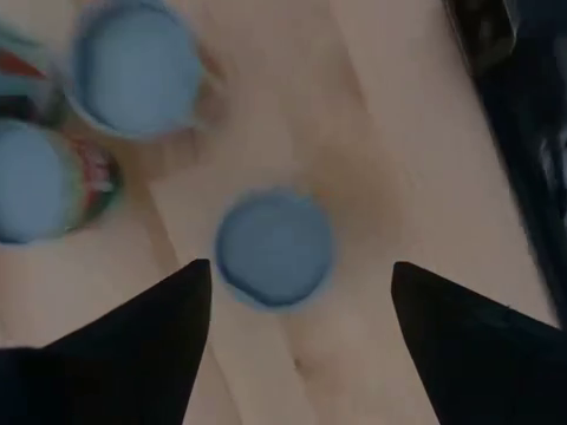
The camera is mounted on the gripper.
**If I'm looking through this camera, how far away is the surface at 157,152 in inches?**
9.2 in

**how far away is the surface at 326,327 from the camera in this shot
(in inches)**
9.2 in

**The surface at 562,92 and the surface at 278,324: how much farther off is the second one in inches?**
2.4 in

**Tell me the distance from the viewpoint to the surface at 196,305. (in inches)**
3.4 in

**which one is more distant the surface at 359,316 or the surface at 475,372**
The surface at 359,316

**Next, the distance between the surface at 157,152 and the surface at 359,316. (in inches)**
6.2 in

**Find the real distance, not the image one, between the surface at 562,92 and the surface at 196,305. (in inches)**
7.3 in

